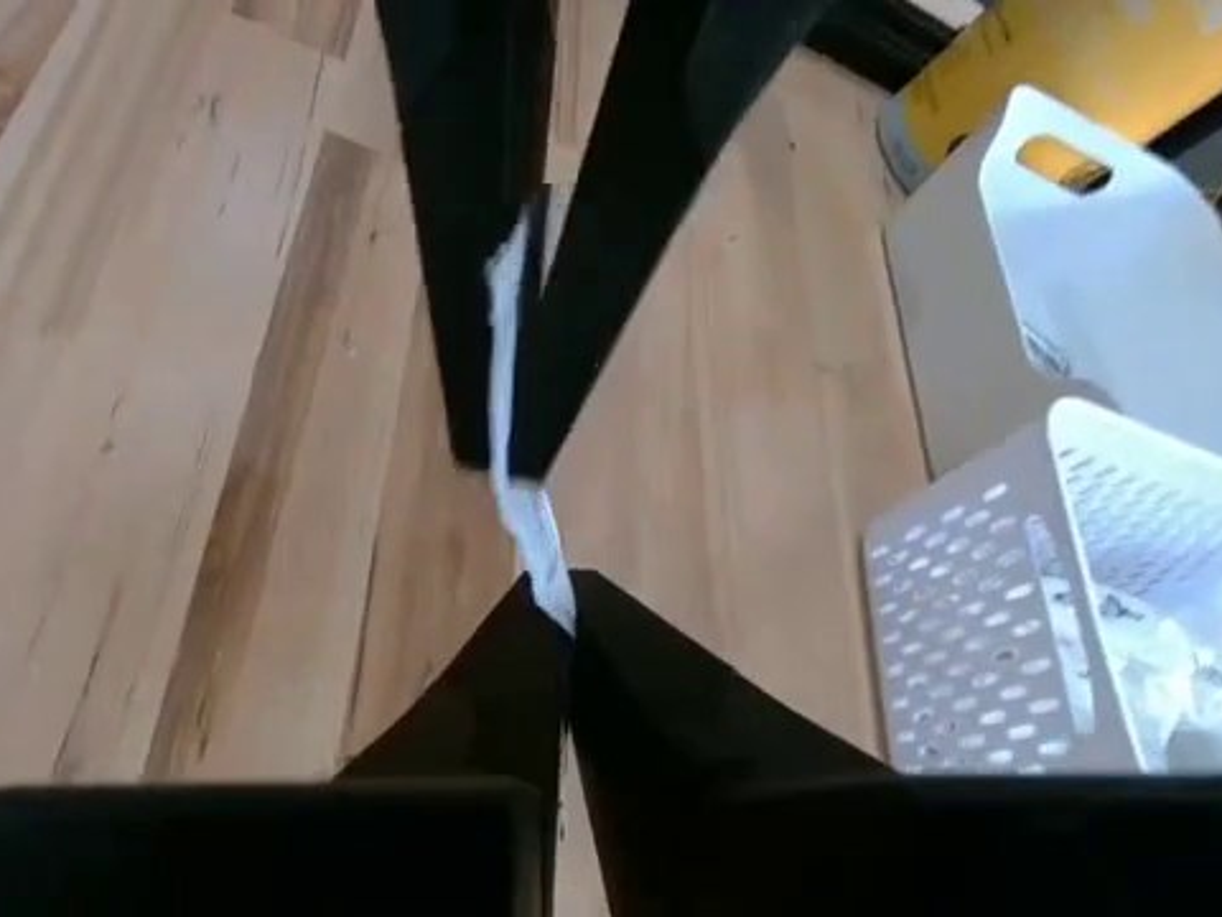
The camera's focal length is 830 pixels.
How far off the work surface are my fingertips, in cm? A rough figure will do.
approximately 12 centimetres
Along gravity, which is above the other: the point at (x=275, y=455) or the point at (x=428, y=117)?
the point at (x=428, y=117)
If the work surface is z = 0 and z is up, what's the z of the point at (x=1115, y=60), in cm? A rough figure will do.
approximately 11 centimetres
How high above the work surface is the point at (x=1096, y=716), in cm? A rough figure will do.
approximately 8 centimetres
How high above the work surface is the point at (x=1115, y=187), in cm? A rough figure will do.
approximately 7 centimetres
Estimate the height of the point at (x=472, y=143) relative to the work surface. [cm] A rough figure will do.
approximately 16 centimetres
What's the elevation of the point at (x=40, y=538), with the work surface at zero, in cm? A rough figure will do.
approximately 0 centimetres
